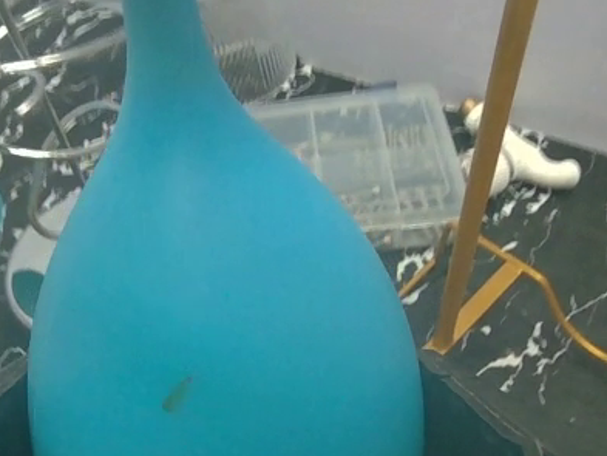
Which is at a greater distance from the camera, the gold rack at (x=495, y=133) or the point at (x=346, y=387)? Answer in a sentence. The gold rack at (x=495, y=133) is more distant.
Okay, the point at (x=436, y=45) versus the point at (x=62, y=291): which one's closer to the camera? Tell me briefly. the point at (x=62, y=291)
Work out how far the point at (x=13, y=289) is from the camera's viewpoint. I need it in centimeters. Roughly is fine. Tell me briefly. Looks like 48 centimeters.
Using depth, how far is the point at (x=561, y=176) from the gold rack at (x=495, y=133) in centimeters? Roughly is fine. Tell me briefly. roughly 27 centimeters
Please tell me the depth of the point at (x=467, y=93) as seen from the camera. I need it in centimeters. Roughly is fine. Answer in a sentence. It's about 59 centimeters away.
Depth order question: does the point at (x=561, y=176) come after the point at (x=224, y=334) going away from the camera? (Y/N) Y
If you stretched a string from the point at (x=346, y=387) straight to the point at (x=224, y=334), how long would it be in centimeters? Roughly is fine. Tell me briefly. 2 centimeters
